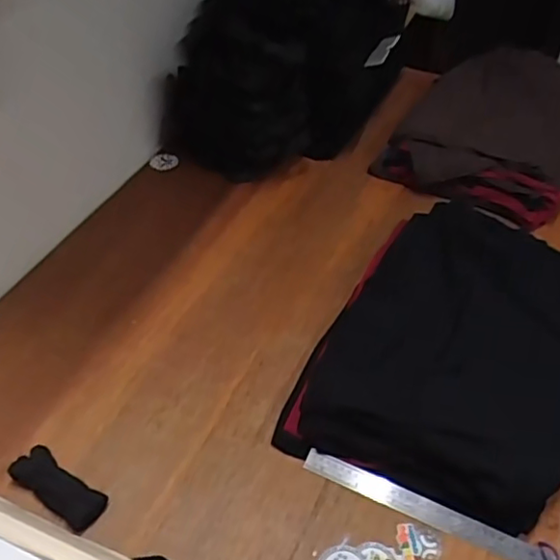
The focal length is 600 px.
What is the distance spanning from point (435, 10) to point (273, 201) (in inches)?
56.59

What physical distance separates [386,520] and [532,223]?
0.714 m

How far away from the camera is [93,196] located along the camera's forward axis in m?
1.124

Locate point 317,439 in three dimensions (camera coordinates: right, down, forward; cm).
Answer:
(5.0, 21.1, 79.6)

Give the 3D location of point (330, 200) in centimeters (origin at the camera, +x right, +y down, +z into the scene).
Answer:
(10.1, -16.0, 120.5)

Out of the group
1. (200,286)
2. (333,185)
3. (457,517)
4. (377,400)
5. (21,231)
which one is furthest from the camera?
(333,185)

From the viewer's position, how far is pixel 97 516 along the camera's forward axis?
0.744 metres

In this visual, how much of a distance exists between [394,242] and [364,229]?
0.086 m

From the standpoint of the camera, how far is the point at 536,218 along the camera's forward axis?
3.867 ft

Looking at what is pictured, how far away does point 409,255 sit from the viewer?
1.053 meters

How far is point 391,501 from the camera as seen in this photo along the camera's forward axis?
2.506 ft

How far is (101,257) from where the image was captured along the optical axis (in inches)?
41.31

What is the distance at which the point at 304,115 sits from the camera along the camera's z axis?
1.146m

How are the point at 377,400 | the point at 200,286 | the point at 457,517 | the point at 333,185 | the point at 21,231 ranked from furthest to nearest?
the point at 333,185
the point at 21,231
the point at 200,286
the point at 377,400
the point at 457,517

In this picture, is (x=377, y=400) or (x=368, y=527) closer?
(x=368, y=527)

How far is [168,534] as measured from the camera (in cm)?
73.6

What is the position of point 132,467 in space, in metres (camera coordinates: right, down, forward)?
(-0.190, 0.244, 0.795)

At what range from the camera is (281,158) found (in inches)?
48.39

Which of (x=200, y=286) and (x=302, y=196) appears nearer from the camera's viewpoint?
(x=200, y=286)

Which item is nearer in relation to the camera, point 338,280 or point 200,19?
point 338,280

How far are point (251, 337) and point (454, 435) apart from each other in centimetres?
34.8

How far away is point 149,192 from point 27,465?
55.6cm

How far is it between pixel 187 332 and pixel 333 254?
304 millimetres
